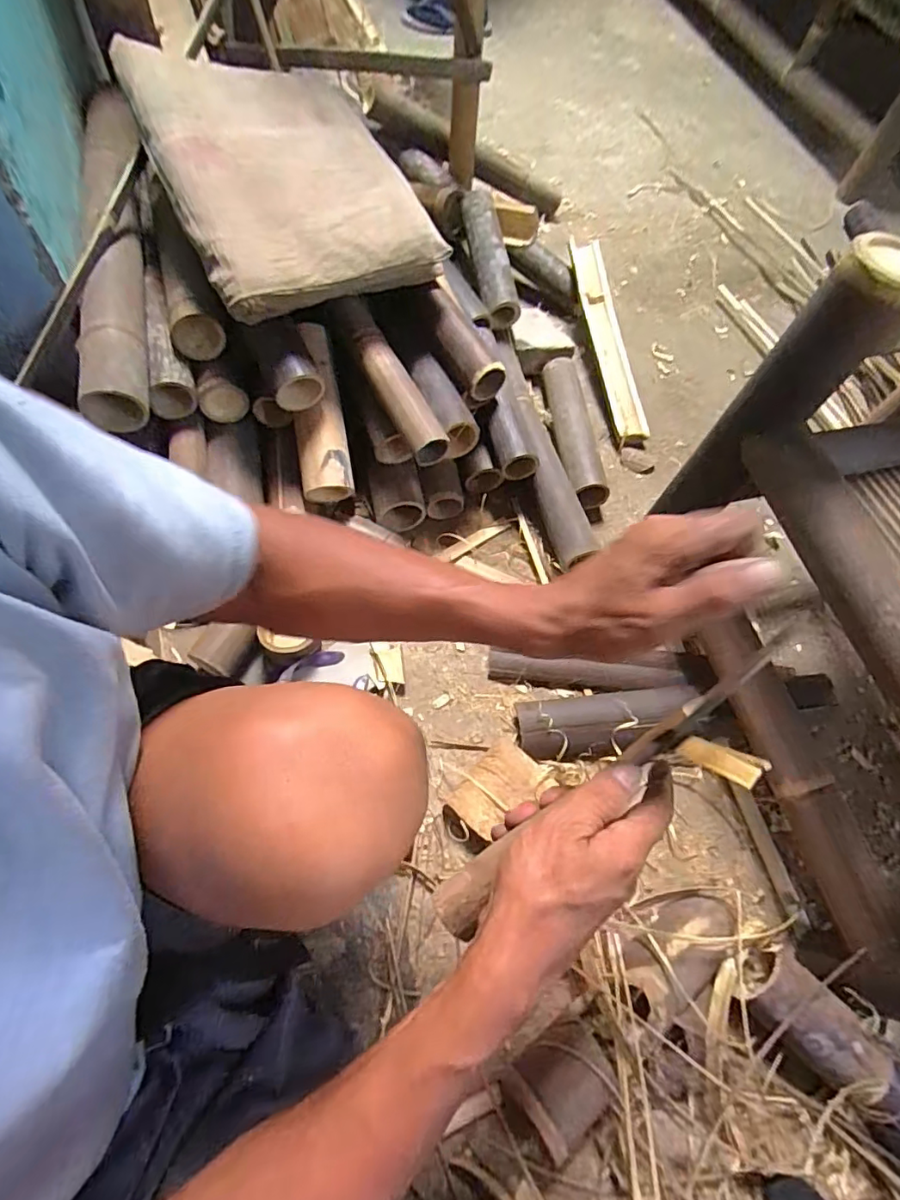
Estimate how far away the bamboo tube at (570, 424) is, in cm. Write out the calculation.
Endpoints: (553, 358), (596, 510)
Actual span ≈ 28.0 cm
Span in pixels = √((596 − 553)² + (510 − 358)²) = 158 px
Focal length ≈ 540 px
Depth = focal length × actual span / span in pixels = 540 × 28.0 / 158 = 95.7 cm
